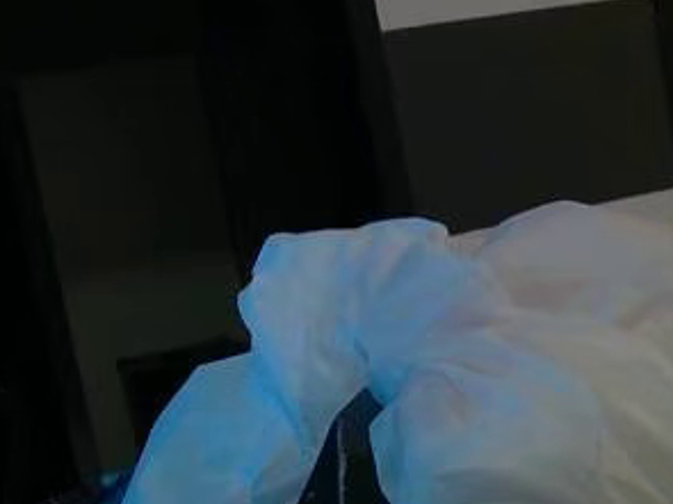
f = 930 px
Along the viewing direction, how far away is the crumpled white plastic bag at pixel (633, 486)? Give it in inches. No need to be exact.

3 inches.

Does the gap between the lens and point (605, 423) exceed 1 inch?

Yes.

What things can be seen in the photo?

A wrinkled pale sheet or bag, dark panels behind it, and a pale strip at the top.

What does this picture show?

A crumpled, thin whitish material with a bluish tint fills the lower part of a dim, tilted view, with dark panels behind it.

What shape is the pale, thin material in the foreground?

Irregular, bunched up and puffy

